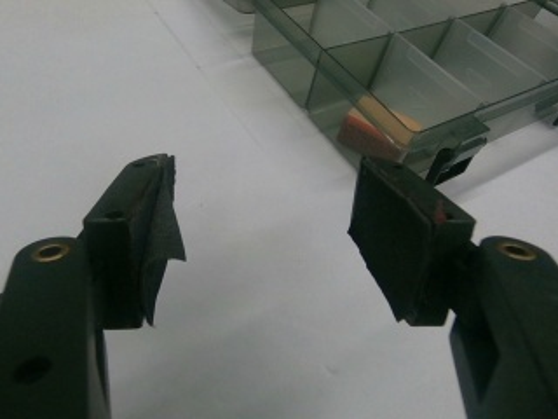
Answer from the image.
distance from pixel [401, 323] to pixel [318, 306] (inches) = 1.4
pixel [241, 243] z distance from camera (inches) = 6.4
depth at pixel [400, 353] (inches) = 5.9
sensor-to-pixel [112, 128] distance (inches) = 7.4
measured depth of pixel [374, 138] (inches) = 7.1
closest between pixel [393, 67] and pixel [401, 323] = pixel [401, 323]
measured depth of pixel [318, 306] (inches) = 6.1
